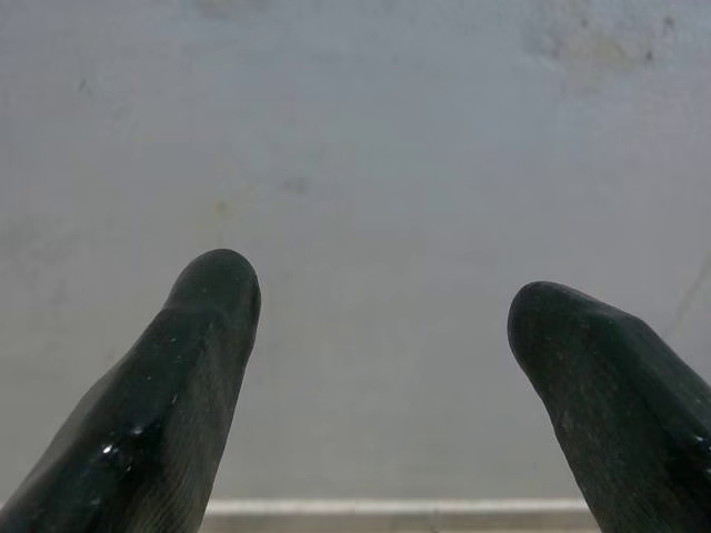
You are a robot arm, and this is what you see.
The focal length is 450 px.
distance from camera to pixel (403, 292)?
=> 47 cm.
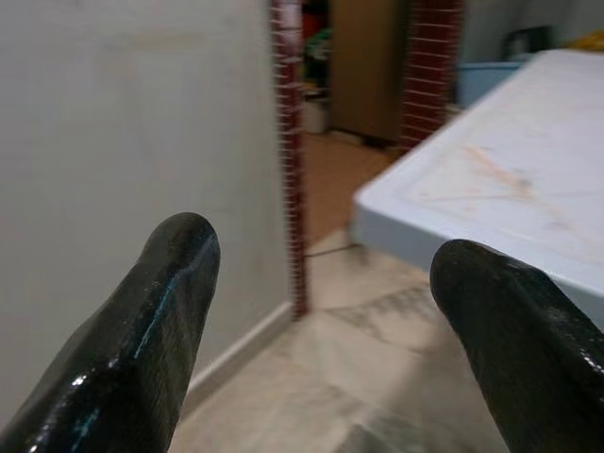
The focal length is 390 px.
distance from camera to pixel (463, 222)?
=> 29 cm.
